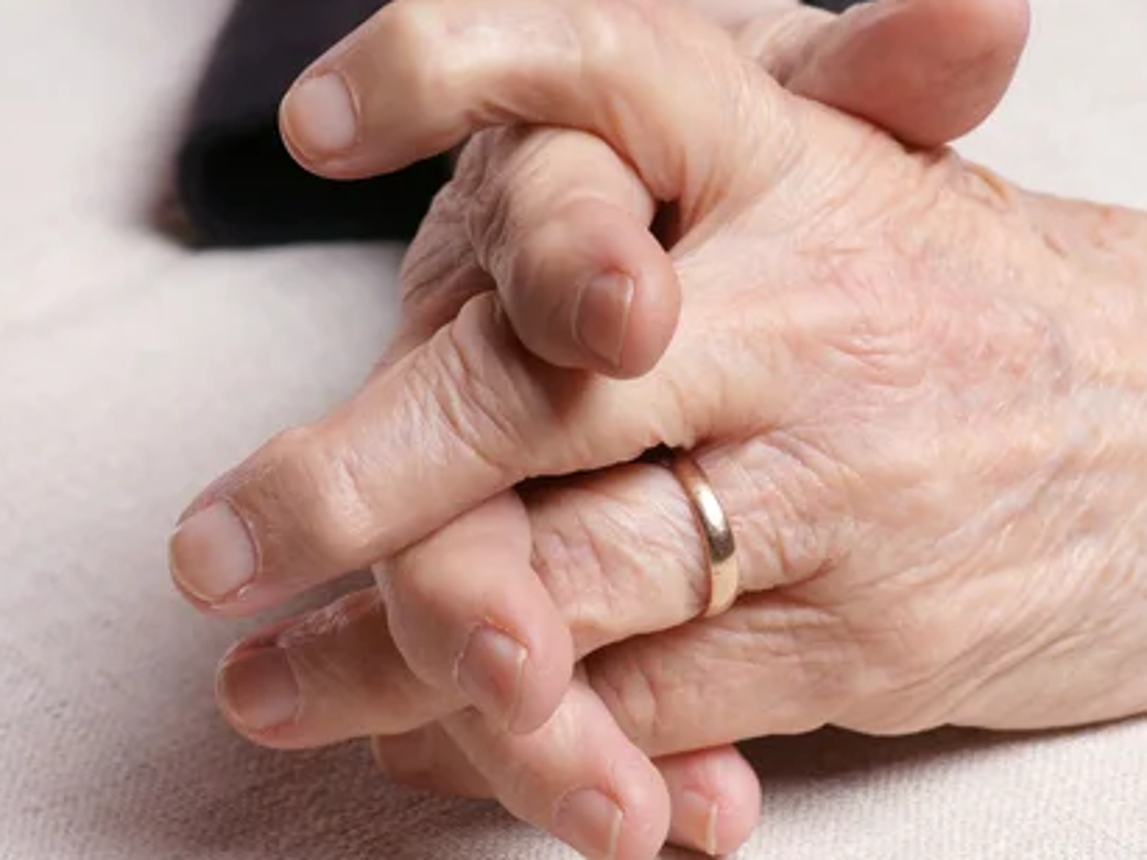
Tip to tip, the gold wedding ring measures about 2 cm.
